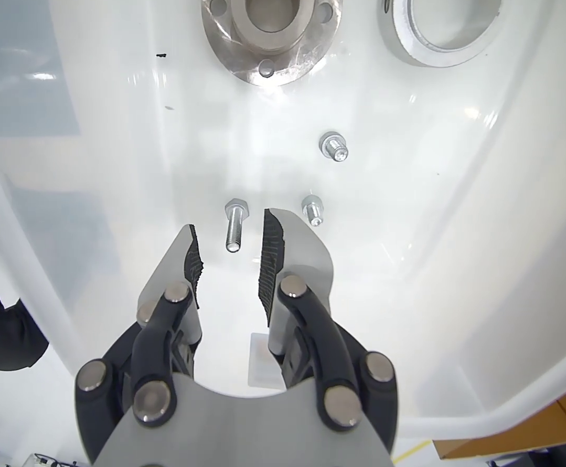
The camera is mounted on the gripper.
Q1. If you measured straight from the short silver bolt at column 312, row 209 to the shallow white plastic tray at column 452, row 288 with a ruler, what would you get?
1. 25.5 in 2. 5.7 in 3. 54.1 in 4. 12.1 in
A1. 2. 5.7 in

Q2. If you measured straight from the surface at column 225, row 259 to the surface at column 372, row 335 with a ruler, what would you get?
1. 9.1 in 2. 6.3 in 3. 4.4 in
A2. 2. 6.3 in

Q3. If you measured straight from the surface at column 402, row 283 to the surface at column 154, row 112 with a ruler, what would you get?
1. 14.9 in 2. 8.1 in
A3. 2. 8.1 in

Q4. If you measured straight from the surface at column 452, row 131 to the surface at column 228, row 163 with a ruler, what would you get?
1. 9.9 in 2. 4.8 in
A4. 2. 4.8 in

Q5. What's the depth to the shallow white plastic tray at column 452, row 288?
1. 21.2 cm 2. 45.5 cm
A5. 1. 21.2 cm

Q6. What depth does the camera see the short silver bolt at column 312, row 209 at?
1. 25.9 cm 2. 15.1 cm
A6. 2. 15.1 cm

